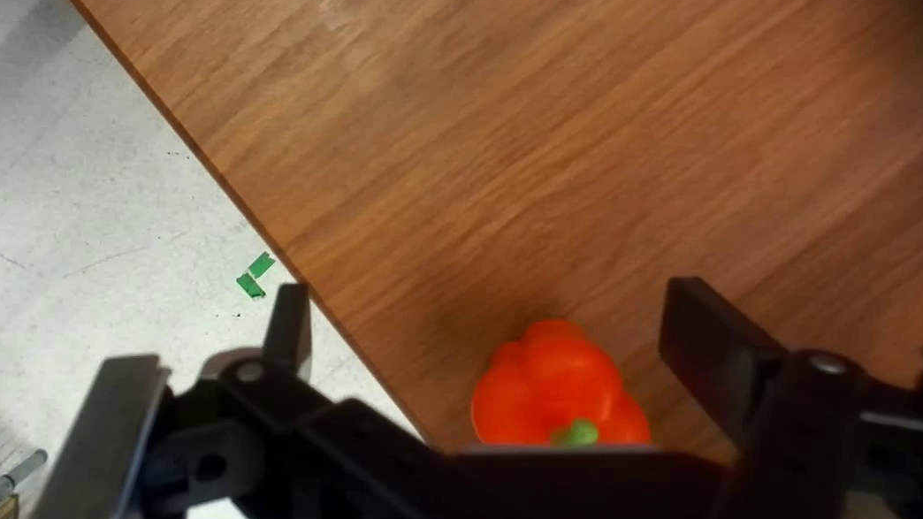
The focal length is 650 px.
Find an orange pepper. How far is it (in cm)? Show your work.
Location: (553, 389)
Opposite edges: (476, 383), (624, 383)
Apparent span = 624 - 476 = 148 px
Real span ≈ 4.4 cm
Depth = focal length × real span / apparent span = 650 × 4.4 / 148 = 19.3 cm
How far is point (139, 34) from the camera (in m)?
0.25
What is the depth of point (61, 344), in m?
1.11
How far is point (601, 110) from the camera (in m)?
0.23
